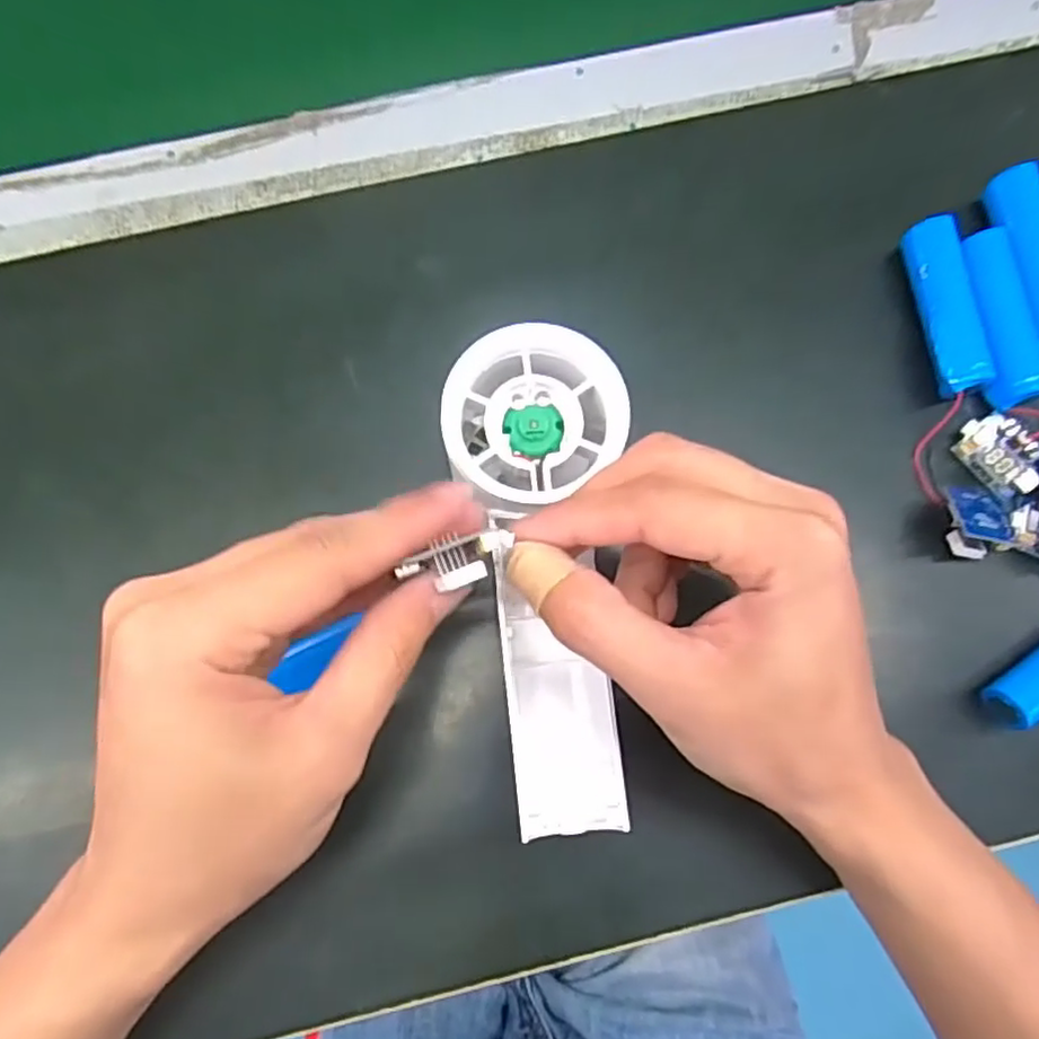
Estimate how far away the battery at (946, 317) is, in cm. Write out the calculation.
Edges: (923, 220), (968, 391)
Real span ≈ 6.8 cm
Apparent span = √((968 - 923)² + (391 - 220)²) = 177 px
Focal length ≈ 730 px
Depth = focal length × real span / apparent span = 730 × 6.8 / 177 = 28.0 cm
